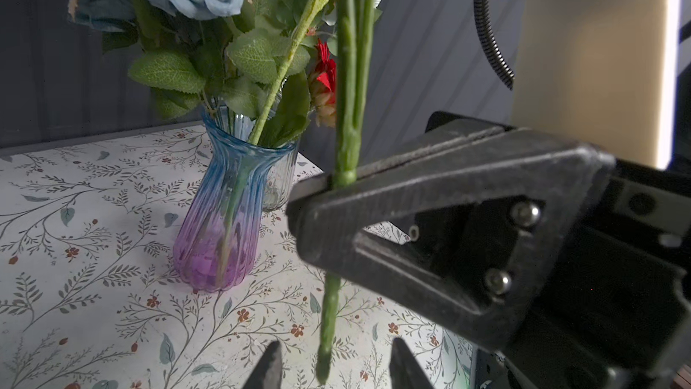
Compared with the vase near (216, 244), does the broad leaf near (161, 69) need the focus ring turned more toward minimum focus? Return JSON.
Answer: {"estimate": "yes"}
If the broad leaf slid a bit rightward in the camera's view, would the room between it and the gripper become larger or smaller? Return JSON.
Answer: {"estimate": "smaller"}
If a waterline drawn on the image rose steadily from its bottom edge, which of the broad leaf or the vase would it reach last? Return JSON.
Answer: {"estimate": "the broad leaf"}
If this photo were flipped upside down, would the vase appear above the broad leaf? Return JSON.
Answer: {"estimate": "yes"}
